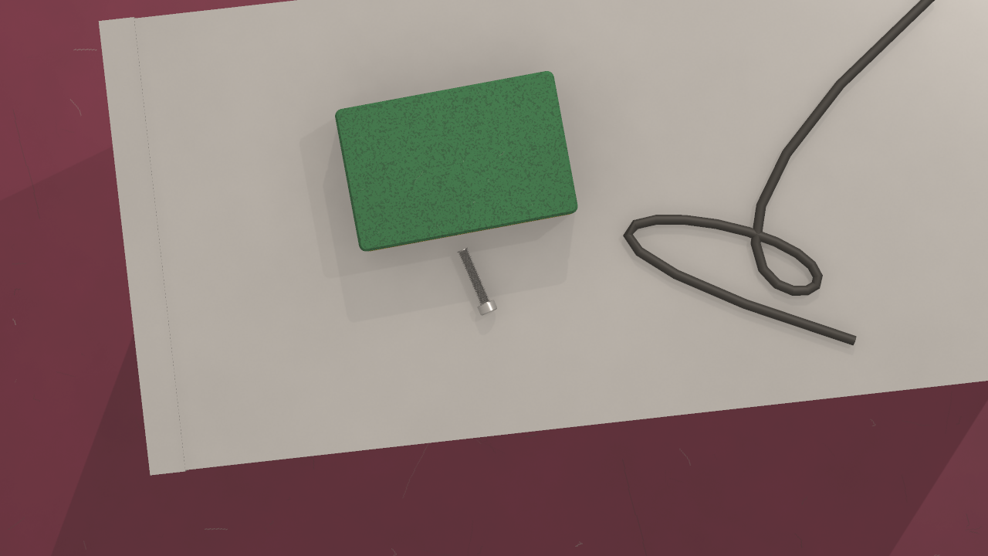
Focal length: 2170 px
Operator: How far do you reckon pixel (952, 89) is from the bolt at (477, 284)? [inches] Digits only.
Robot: 8.6
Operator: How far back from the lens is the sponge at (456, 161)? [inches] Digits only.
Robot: 35.4
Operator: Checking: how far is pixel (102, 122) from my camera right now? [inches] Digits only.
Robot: 52.9
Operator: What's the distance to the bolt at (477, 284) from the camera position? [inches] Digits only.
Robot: 36.2
